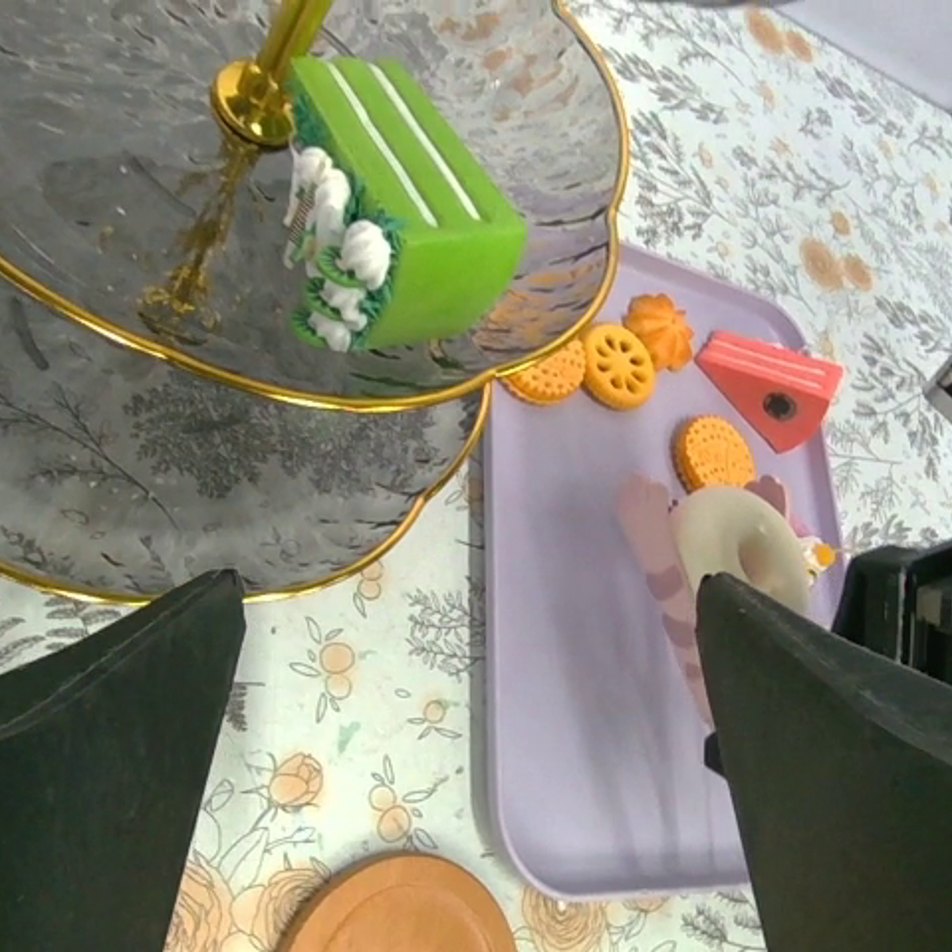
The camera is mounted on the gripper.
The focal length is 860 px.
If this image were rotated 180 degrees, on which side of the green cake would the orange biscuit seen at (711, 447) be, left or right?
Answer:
left
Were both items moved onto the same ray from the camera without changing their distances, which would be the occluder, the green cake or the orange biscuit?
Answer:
the green cake
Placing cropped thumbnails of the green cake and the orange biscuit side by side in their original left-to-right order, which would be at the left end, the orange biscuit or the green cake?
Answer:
the green cake
